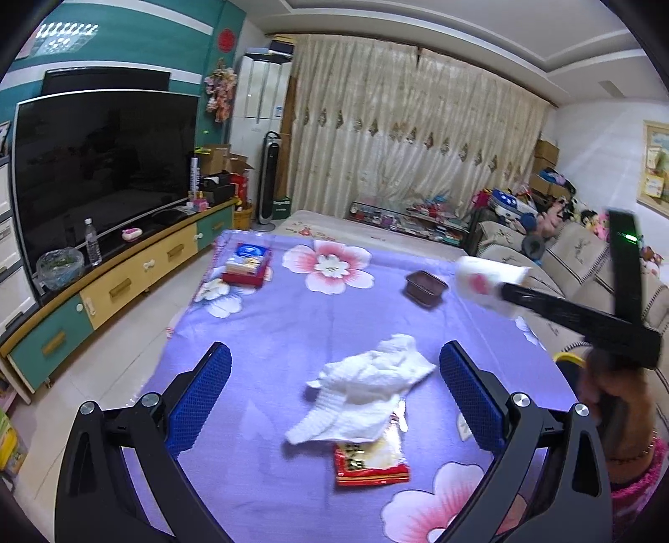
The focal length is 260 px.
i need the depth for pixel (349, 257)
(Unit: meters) 0.497 m or so.
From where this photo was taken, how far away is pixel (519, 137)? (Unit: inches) About 79.5 in.
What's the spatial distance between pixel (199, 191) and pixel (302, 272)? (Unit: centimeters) Close to 173.8 cm.
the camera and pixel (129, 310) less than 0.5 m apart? no
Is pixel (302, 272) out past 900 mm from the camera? no
